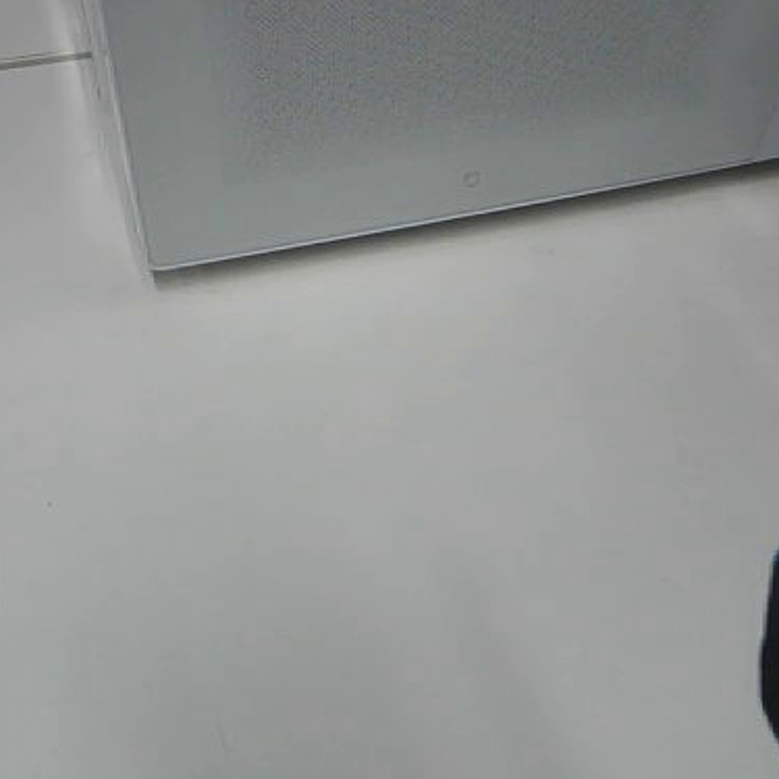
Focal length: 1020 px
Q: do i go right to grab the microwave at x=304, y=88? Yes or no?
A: No
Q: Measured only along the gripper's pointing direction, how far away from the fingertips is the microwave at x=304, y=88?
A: 369 mm
